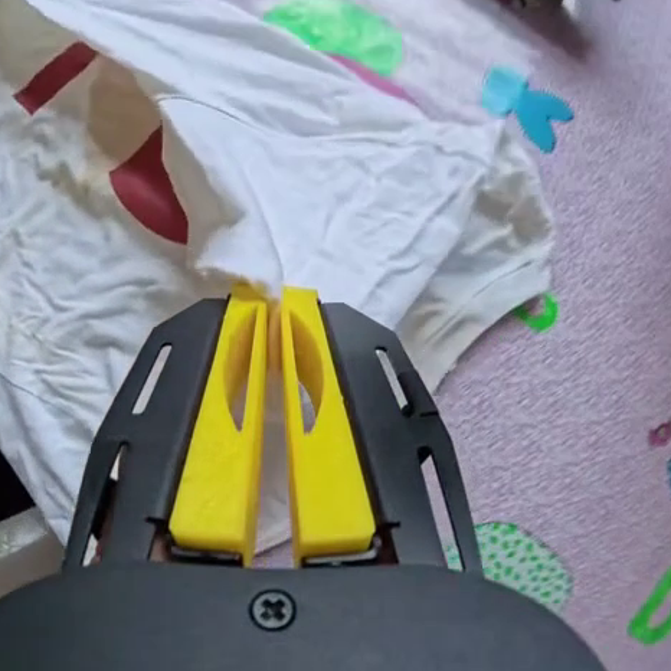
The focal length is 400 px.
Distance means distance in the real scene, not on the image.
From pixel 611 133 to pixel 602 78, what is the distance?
8.0 centimetres

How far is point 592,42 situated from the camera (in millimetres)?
374

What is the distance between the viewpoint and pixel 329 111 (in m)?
0.323

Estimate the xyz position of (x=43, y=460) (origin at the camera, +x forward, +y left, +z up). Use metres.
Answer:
(0.298, 0.259, -0.121)

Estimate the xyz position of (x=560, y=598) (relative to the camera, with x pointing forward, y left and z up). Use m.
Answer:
(0.326, -0.231, -0.260)

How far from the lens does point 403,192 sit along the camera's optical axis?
31.0 cm

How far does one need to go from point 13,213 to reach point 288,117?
298 mm

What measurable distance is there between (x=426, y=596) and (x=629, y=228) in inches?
17.75

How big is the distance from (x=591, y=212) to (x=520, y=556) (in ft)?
1.081

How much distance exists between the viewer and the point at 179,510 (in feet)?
0.204

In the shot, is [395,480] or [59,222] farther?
[59,222]

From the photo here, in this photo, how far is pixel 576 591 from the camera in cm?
32.7

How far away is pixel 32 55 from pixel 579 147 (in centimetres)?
64.8

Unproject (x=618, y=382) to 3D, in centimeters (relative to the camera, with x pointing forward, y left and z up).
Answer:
(34.5, -27.6, -5.0)

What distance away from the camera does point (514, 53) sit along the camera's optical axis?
366mm

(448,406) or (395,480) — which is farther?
(448,406)

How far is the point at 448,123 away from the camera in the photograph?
0.351 meters

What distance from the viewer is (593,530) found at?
0.333m

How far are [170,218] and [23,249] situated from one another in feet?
0.543

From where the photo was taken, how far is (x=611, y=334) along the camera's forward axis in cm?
34.8
